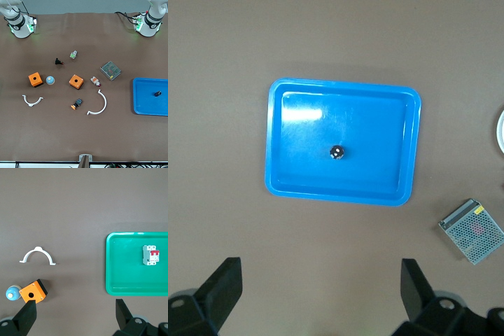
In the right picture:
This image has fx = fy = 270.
i need the depth for the blue tray at (343, 87)
[inches] A rough figure will do. Format: JSON -> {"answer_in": 23}
width check, the blue tray at (343, 87) vs 5.9 inches: is it wider
Format: JSON -> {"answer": true}
